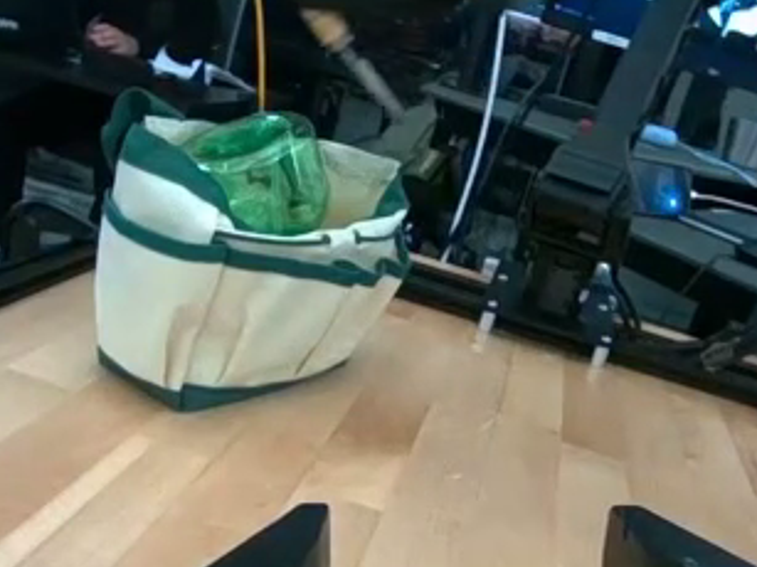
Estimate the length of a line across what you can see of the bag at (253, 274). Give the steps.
True span ≈ 17.9 cm
Opposite edges: (103, 234), (384, 310)
Span in the image = √((384 − 103)² + (310 − 234)²) = 291 px
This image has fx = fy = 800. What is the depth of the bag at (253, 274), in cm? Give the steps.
Depth = focal length × true span ÷ span in the image = 800 × 17.9 ÷ 291 = 49.2 cm
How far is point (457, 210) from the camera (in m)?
1.28
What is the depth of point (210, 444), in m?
0.44
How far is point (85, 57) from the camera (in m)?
2.12
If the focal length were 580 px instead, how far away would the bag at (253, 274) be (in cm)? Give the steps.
Depth = focal length × true span ÷ span in the image = 580 × 17.9 ÷ 291 = 35.7 cm
